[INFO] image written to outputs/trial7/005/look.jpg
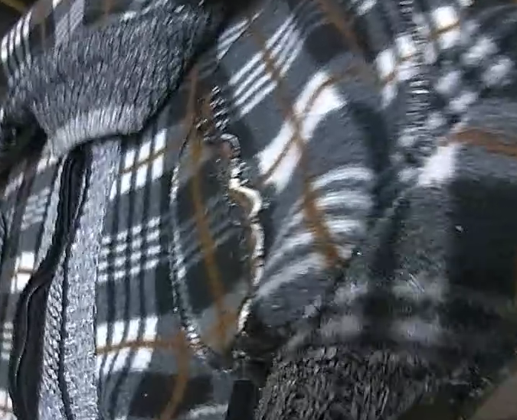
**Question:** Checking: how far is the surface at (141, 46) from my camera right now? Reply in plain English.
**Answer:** Along the camera's viewing axis, the surface at (141, 46) is 0.252 m out.

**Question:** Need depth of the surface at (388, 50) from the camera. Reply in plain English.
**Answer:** The surface at (388, 50) has a depth from the camera of 0.159 m.

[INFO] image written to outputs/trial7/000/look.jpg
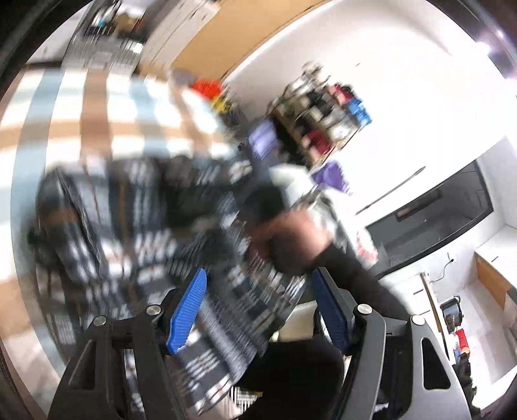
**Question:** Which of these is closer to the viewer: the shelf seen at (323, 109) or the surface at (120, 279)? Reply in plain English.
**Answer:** Between the surface at (120, 279) and the shelf seen at (323, 109), the nearer to the camera turns out to be the surface at (120, 279).

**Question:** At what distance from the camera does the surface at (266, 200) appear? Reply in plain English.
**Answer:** The surface at (266, 200) appears at a camera distance of 0.298 m.

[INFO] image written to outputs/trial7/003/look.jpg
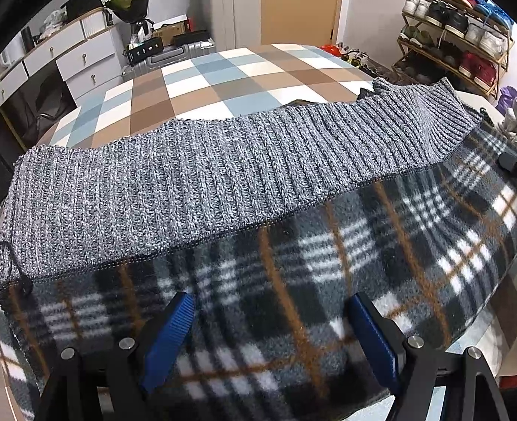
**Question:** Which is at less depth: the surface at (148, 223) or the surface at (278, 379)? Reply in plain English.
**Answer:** Looking at the surface at (148, 223) and the surface at (278, 379), what sits nearer the lens is the surface at (278, 379).

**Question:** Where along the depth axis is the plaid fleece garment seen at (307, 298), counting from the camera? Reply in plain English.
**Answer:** The plaid fleece garment seen at (307, 298) sits 0.100 m from the camera.

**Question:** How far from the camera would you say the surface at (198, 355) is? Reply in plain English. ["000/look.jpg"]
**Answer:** The camera is separated from the surface at (198, 355) by 0.233 m.

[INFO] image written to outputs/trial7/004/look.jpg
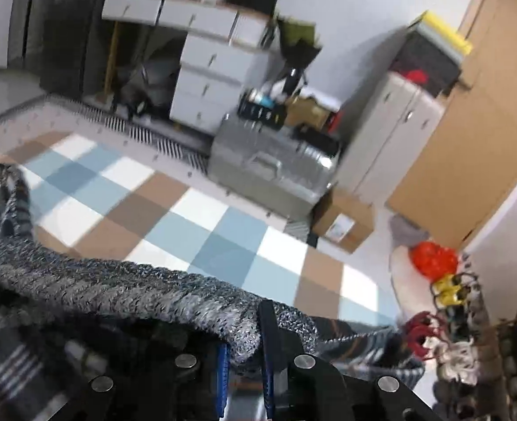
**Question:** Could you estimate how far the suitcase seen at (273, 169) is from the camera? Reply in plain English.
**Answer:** The camera's distance to the suitcase seen at (273, 169) comes out to 0.998 m.

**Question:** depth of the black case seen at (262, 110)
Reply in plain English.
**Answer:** In this image, the depth of the black case seen at (262, 110) is roughly 0.913 m.

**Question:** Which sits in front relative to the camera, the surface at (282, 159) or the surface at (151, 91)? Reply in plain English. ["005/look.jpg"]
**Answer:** Of the surface at (282, 159) and the surface at (151, 91), the lower depth value goes to the surface at (282, 159).

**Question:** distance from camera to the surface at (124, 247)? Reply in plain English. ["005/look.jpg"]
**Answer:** The camera depth at the surface at (124, 247) is 0.233 m.

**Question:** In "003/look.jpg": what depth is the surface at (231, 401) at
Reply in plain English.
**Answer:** The distance from the camera to the surface at (231, 401) is 0.078 m.

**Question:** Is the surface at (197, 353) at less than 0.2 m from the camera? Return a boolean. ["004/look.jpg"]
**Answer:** true

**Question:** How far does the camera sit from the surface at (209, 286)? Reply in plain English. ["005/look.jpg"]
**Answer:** The range from the camera to the surface at (209, 286) is 0.177 m.

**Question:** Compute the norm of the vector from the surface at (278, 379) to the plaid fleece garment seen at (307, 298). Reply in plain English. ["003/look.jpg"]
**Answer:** Between the surface at (278, 379) and the plaid fleece garment seen at (307, 298), the distance is 0.041 m.

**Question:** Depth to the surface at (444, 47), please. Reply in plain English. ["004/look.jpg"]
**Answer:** Looking through the camera, the surface at (444, 47) is about 0.797 m away.

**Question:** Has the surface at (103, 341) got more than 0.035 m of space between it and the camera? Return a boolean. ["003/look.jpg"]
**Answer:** true

